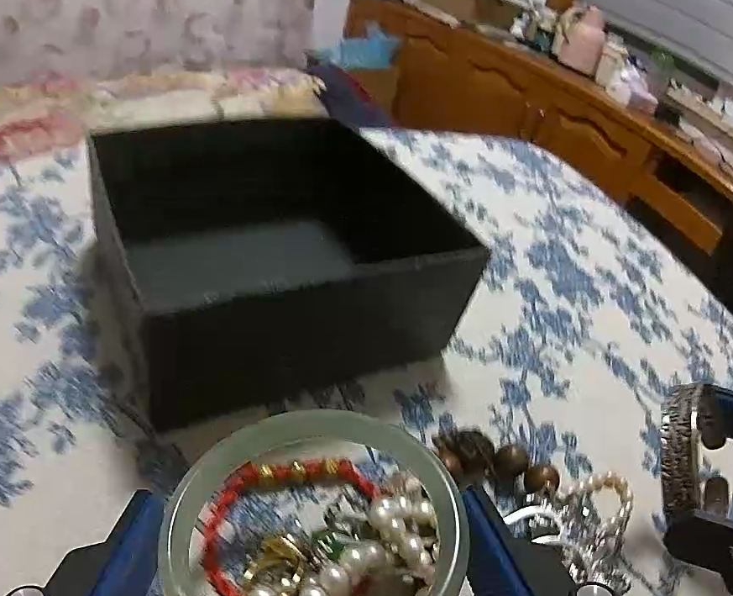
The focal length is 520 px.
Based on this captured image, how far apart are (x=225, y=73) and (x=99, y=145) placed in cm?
129.5

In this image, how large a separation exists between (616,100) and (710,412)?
1.451m

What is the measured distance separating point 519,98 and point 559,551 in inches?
62.13

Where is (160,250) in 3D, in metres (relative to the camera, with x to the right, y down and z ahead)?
(-0.097, -0.024, 0.232)

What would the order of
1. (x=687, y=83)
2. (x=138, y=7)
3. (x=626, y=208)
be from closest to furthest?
(x=626, y=208), (x=687, y=83), (x=138, y=7)

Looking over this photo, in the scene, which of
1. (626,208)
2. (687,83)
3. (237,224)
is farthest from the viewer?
(687,83)

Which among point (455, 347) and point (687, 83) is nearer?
point (455, 347)

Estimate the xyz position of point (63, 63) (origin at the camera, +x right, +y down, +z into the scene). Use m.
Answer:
(-1.114, -0.945, 1.589)

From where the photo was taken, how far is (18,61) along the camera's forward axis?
1.468m

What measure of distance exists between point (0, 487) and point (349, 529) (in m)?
0.115

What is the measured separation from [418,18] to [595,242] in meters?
1.730

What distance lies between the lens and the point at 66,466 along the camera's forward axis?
141 mm

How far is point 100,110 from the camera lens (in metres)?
1.028

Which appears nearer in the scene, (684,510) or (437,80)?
(684,510)

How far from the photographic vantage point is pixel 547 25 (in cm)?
166.2

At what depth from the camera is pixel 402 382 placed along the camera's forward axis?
0.208m

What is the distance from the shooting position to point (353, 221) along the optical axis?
261 millimetres

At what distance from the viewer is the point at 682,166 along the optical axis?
3.898ft

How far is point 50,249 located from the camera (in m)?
0.218

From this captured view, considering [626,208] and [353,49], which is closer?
[626,208]

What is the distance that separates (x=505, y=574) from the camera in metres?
0.081

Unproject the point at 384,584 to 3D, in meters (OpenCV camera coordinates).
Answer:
(0.007, 0.077, 0.126)

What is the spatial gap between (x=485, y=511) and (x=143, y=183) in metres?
0.205
